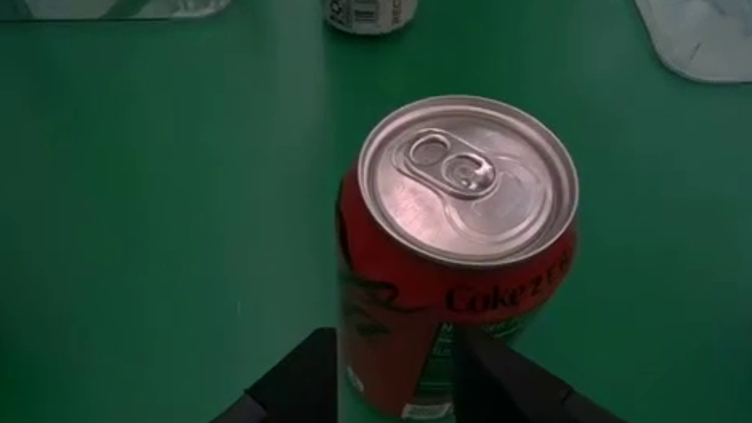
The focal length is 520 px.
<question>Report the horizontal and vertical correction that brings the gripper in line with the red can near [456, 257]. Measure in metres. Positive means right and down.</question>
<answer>0.018, -0.014</answer>
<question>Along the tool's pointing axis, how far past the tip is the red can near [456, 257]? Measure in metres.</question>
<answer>0.016</answer>
